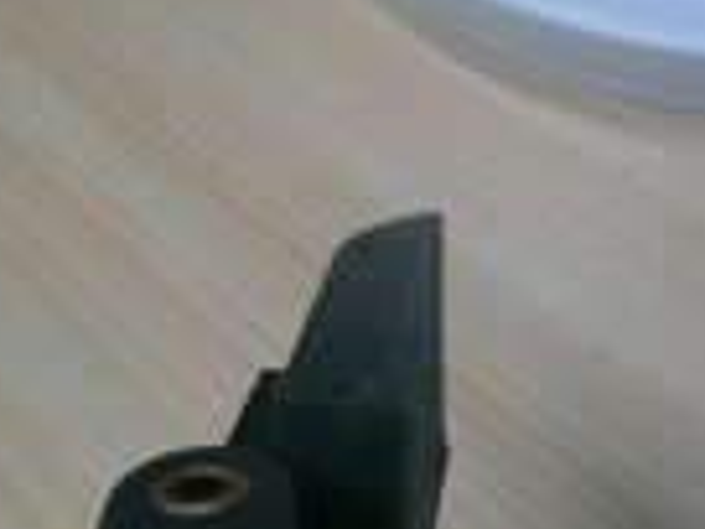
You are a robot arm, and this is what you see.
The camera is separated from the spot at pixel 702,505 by 12.9 cm.
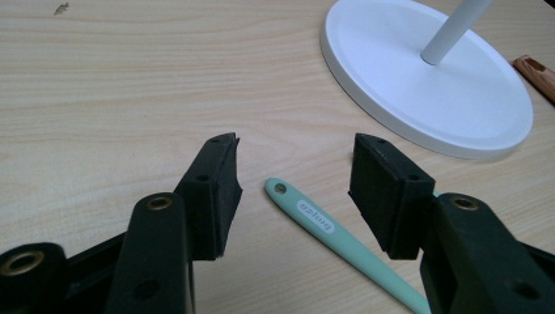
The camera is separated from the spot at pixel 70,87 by 17.0 cm.
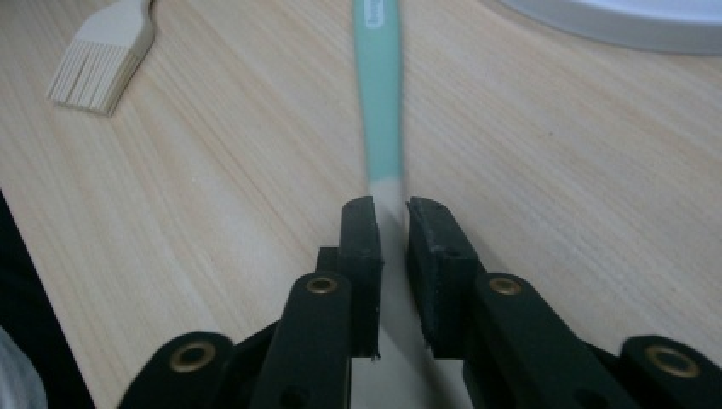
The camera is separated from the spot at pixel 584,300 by 10.3 cm.
